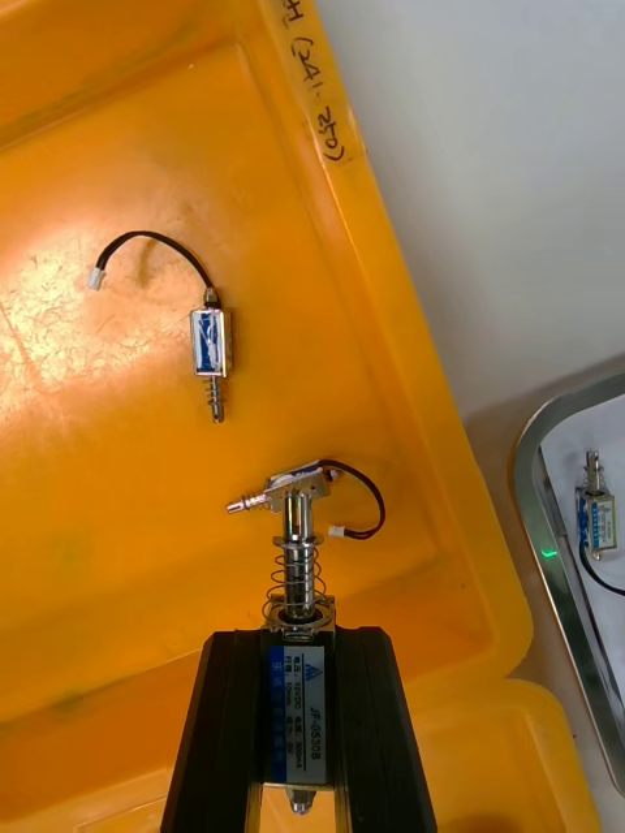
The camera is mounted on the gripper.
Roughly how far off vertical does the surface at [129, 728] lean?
1°

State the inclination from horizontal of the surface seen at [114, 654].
1°

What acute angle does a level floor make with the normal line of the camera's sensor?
76°

